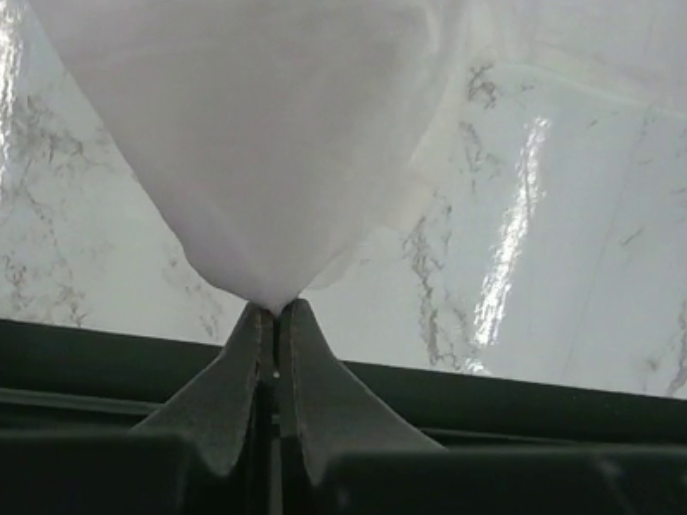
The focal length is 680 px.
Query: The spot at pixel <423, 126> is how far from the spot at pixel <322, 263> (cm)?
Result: 7.1
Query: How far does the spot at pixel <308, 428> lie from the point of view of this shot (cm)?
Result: 8.1
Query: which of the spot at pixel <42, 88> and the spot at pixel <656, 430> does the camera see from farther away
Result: spot at pixel <656, 430>
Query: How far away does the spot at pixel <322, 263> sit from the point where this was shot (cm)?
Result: 27.9
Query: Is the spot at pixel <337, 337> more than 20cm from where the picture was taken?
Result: Yep.
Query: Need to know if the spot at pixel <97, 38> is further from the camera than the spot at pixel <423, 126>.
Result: Nope.
